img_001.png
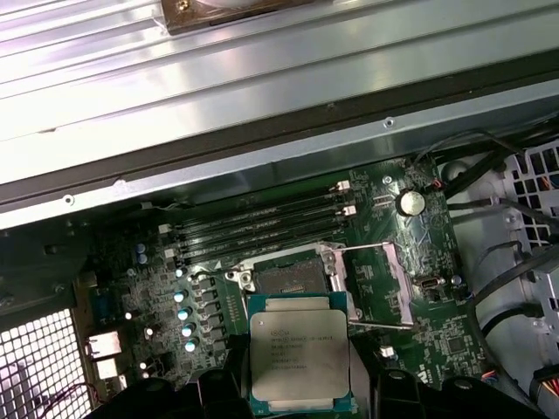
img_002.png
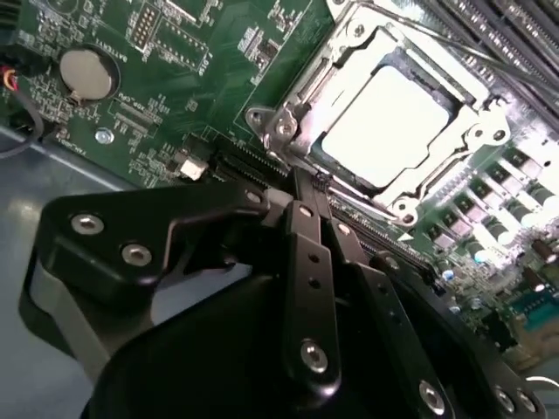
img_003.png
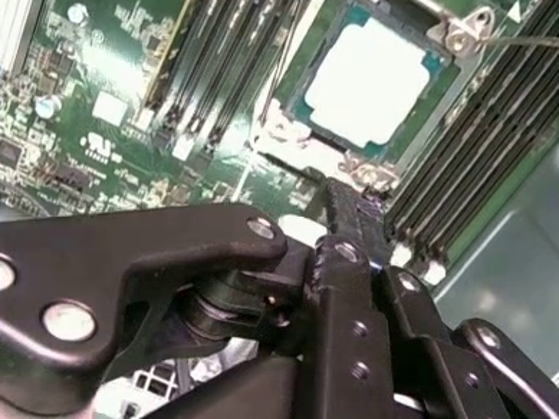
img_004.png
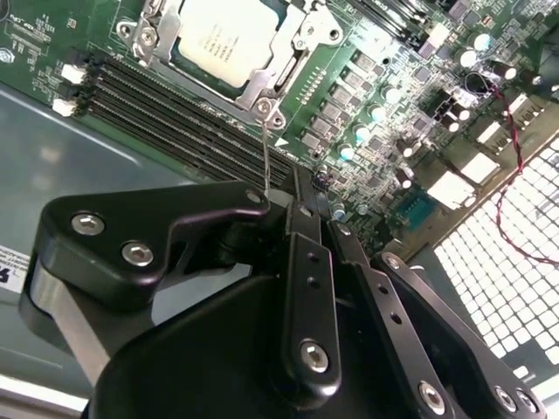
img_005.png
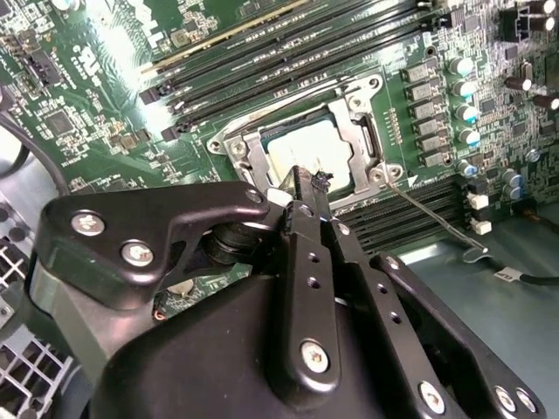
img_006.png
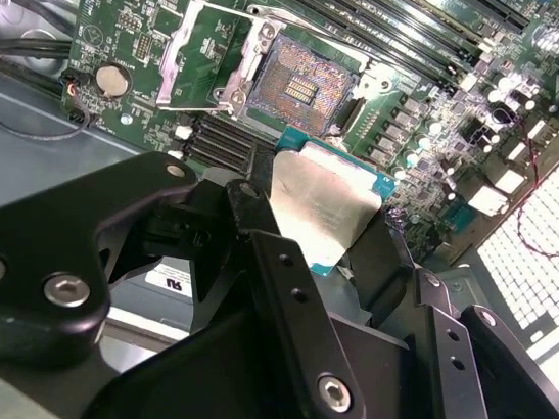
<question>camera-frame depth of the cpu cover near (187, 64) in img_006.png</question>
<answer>26.5 centimetres</answer>
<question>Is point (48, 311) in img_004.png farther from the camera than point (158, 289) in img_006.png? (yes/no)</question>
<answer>no</answer>
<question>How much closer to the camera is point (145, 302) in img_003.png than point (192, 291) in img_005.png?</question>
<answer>15.7 centimetres</answer>
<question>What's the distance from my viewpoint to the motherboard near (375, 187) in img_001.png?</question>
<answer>29.0 centimetres</answer>
